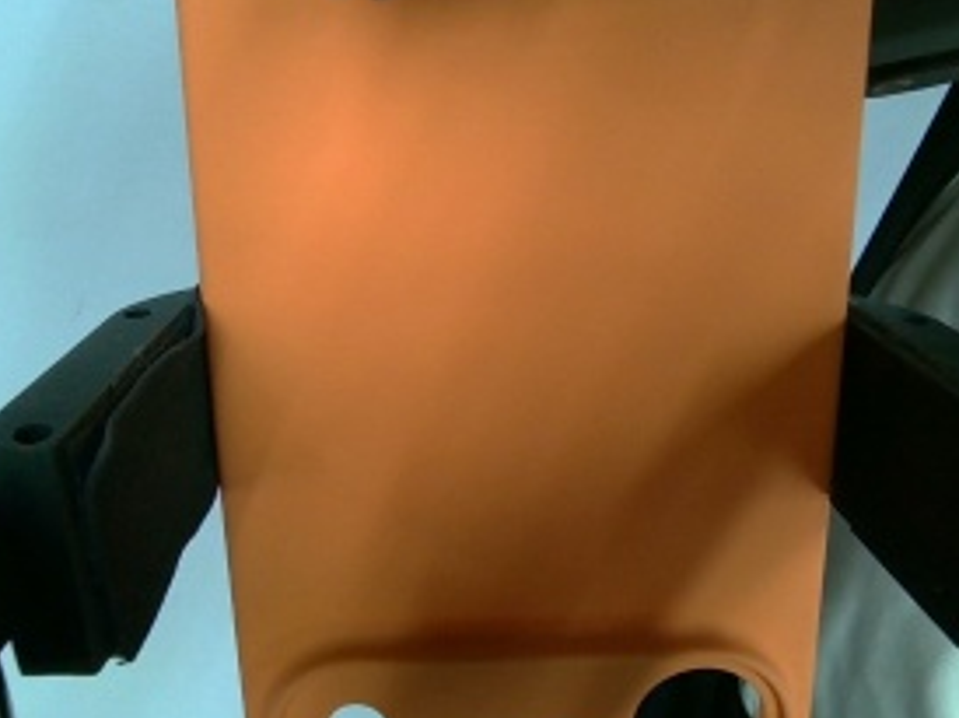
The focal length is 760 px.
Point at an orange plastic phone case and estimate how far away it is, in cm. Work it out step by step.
Position in the image: (523, 155)
Endpoints: (215, 336), (838, 336)
Apparent span = 838 - 215 = 623 px
Real span ≈ 6.8 cm
Distance from the camera = focal length × real span / apparent span = 760 × 6.8 / 623 = 8.3 cm
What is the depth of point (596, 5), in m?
0.075
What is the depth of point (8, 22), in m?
0.185
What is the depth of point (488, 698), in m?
0.090
